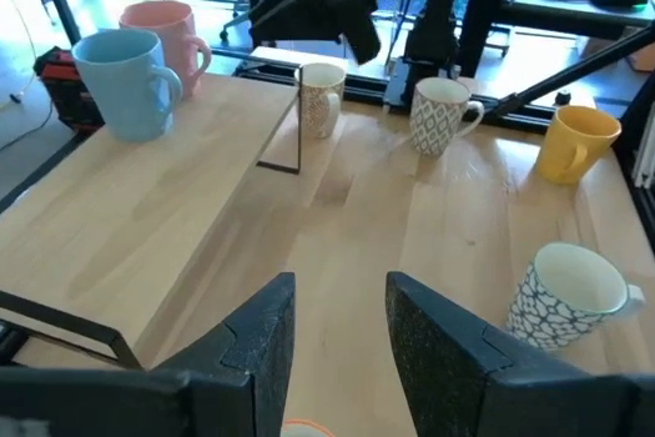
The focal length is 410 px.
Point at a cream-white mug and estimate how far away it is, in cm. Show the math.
Position in the image: (325, 75)
Edges: (320, 63), (320, 136)
Size in pixels = 136 - 63 = 73 px
Physical size: about 12.2 cm
Distance = focal length * physical size / size in pixels = 410 * 12.2 / 73 = 68.5 cm
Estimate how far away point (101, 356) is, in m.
0.29
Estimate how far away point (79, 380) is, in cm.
3.5
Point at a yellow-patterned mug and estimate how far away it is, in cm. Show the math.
Position in the image: (585, 130)
Edges: (557, 183), (594, 109)
Size in pixels = sqrt((594 - 557)^2 + (183 - 109)^2) = 83 px
Physical size: about 12.1 cm
Distance = focal length * physical size / size in pixels = 410 * 12.1 / 83 = 59.8 cm
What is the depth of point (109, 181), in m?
0.41
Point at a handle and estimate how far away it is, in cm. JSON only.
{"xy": [474, 105], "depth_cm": 65.2}
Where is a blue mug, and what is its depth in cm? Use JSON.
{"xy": [111, 79], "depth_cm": 39.8}
